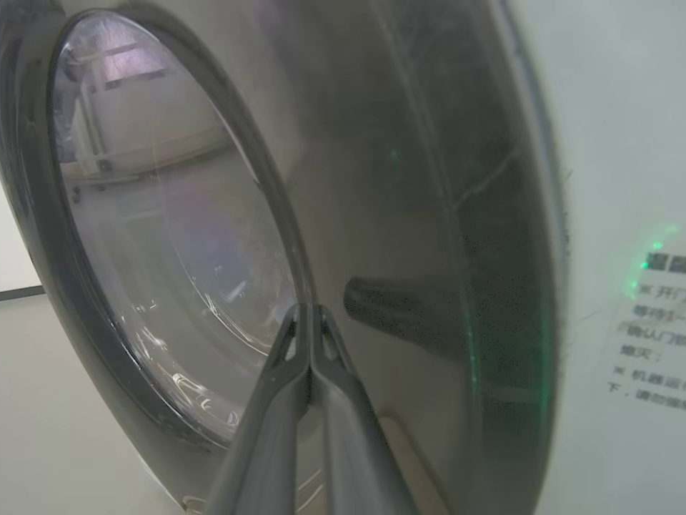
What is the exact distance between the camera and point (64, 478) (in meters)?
0.558

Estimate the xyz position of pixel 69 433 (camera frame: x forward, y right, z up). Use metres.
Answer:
(0.657, -0.571, -0.371)

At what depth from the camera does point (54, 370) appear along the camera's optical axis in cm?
83.9

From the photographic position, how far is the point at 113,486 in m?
0.546

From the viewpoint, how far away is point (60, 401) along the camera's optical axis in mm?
741

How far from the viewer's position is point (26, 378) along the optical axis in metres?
0.810

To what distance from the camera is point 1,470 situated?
572mm

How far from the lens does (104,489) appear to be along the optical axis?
540 millimetres

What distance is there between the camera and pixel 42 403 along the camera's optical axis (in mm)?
740

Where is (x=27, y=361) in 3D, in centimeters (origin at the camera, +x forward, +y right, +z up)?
(87.3, -89.3, -29.8)

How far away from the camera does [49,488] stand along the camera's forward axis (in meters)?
0.541
